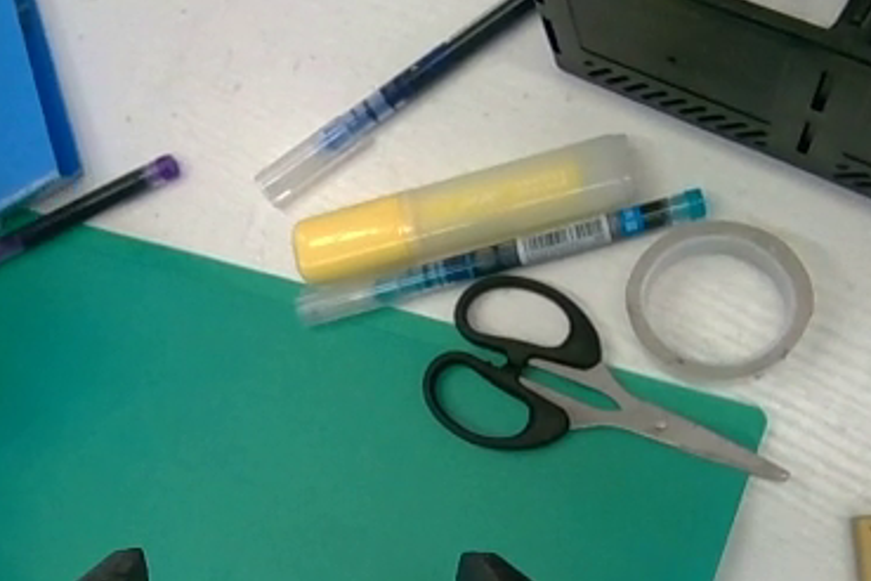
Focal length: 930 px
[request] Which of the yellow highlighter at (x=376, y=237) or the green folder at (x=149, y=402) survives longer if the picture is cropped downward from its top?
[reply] The green folder
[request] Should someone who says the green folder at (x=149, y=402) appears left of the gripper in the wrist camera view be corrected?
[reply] No
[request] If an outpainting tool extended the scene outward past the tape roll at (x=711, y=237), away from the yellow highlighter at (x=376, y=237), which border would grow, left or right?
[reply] Right
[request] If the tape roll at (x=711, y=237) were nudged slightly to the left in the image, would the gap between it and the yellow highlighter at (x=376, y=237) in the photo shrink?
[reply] Yes
